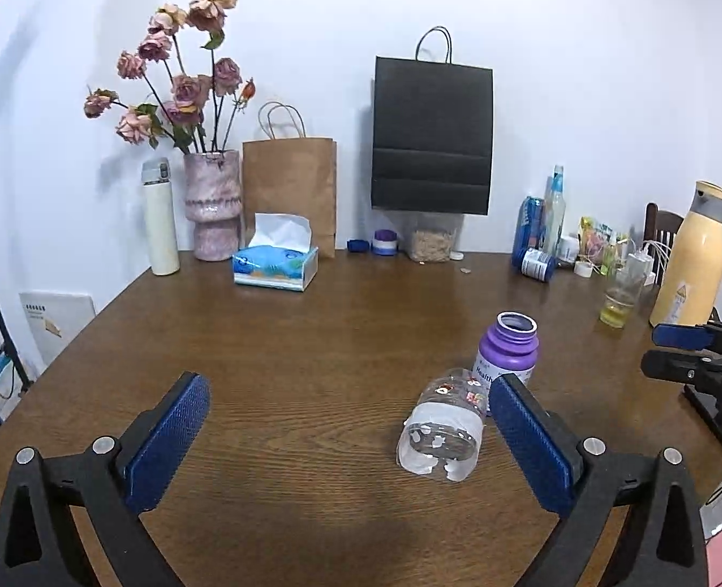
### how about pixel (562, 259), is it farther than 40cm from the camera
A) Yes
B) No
A) Yes

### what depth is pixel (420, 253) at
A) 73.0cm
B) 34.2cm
A) 73.0cm

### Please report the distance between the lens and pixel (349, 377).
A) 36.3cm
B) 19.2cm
A) 36.3cm

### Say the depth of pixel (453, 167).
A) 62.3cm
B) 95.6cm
A) 62.3cm

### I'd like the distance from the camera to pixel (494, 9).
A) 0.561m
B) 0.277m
A) 0.561m

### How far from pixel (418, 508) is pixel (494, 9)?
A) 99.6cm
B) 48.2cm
A) 99.6cm

